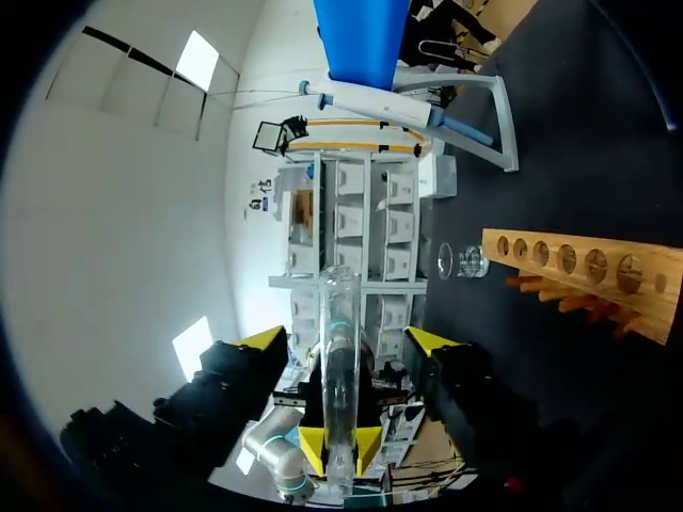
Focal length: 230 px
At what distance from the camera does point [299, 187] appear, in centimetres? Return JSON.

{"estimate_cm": 233.2}

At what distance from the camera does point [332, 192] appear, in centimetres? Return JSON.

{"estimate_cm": 226.0}

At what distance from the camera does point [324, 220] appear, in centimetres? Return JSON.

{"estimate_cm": 231.0}

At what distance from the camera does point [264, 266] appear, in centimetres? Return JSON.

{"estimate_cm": 252.2}

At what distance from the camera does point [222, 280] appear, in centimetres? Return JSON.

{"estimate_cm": 246.2}

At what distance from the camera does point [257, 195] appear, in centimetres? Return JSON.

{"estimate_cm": 239.4}

